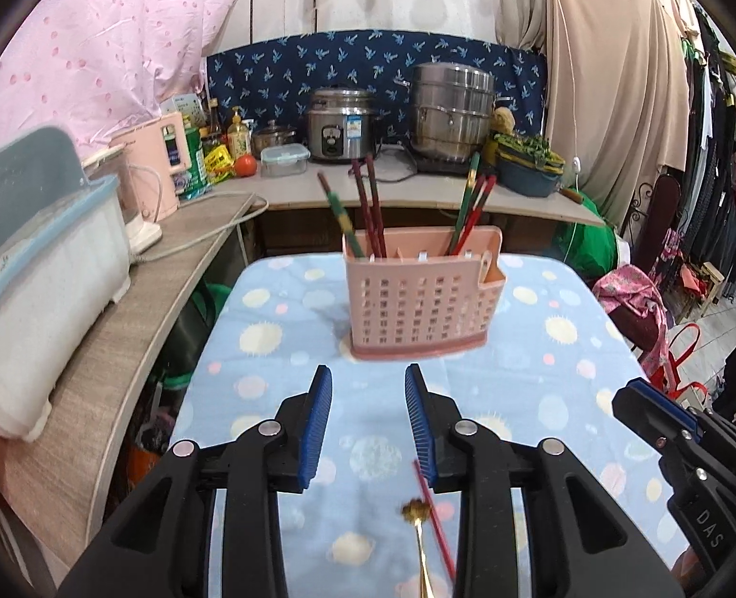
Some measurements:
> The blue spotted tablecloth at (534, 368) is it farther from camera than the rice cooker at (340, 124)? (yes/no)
no
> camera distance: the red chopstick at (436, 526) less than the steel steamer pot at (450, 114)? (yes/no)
yes
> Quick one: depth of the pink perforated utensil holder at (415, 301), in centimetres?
30.7 cm
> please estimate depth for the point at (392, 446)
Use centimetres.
27.6 cm
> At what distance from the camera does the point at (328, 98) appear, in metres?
0.765 m
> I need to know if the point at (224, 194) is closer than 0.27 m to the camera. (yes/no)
no
